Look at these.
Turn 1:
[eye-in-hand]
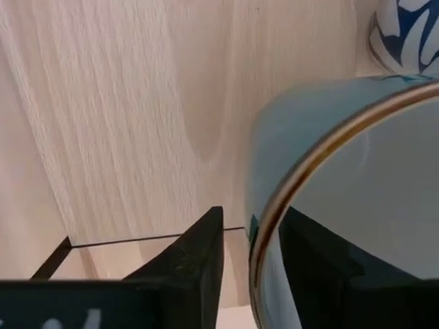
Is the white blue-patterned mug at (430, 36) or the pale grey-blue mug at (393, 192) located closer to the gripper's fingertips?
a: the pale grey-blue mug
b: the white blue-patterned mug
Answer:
a: the pale grey-blue mug
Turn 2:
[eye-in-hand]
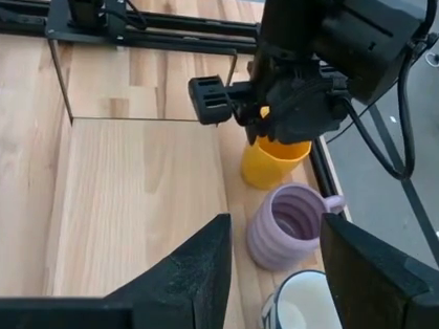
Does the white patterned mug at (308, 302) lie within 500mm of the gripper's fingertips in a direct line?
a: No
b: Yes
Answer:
b: Yes
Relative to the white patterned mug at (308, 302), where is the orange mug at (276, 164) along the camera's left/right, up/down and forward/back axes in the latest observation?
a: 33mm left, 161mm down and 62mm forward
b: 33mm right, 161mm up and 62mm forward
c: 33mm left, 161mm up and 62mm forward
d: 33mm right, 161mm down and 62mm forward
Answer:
c: 33mm left, 161mm up and 62mm forward
